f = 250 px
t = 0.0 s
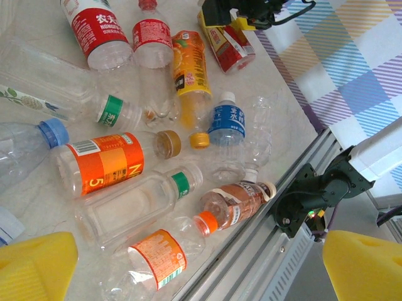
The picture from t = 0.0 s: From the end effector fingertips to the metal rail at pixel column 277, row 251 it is 40.0 centimetres.
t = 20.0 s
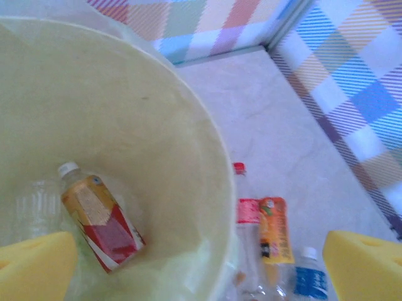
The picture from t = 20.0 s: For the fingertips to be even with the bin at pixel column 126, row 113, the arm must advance 19.7 centimetres.
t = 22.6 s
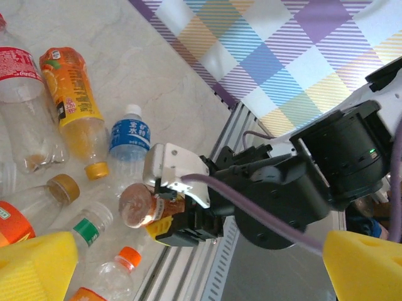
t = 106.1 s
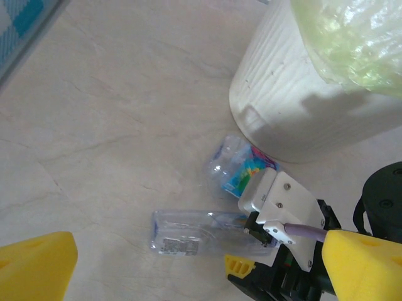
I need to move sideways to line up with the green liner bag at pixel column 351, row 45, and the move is 12.1 centimetres right.
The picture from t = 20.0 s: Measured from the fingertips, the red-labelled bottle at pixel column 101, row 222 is 30.4 centimetres away.
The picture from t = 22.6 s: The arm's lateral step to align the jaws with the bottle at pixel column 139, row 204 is 7.1 centimetres left.
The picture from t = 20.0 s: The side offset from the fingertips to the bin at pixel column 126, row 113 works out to 7.9 centimetres left.
